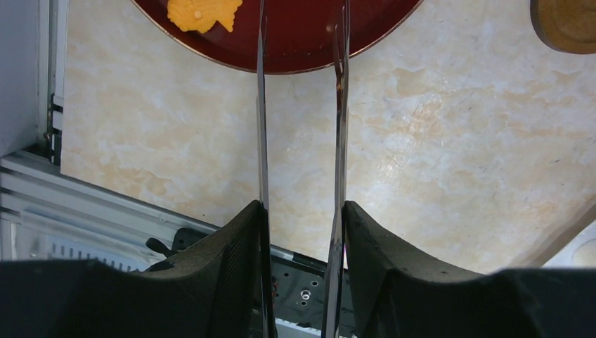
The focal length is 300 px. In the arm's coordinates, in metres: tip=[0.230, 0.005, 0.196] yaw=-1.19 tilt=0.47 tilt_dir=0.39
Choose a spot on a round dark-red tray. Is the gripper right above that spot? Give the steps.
Round dark-red tray: pixel (294, 41)
Spot straight below the gripper: (304, 119)
Error right in the picture ~ -0.010 m
Error up in the picture ~ 0.075 m
Picture right, in the arm's axes = (cos(yaw), sin(yaw)) = (cos(-1.19), sin(-1.19)) = (0.372, -0.928)
Picture up, in the arm's axes = (-sin(yaw), cos(yaw)) = (0.928, 0.372)
Move = error right * picture right + error up * picture up = -0.010 * (0.372, -0.928) + 0.075 * (0.928, 0.372) = (0.066, 0.037) m
Target = tip + move = (0.230, 0.005) + (0.066, 0.037) = (0.296, 0.042) m
Distance to move = sqrt(0.066**2 + 0.037**2) = 0.076 m
Lined up (within 0.02 m)? 0.076 >= 0.02, so no
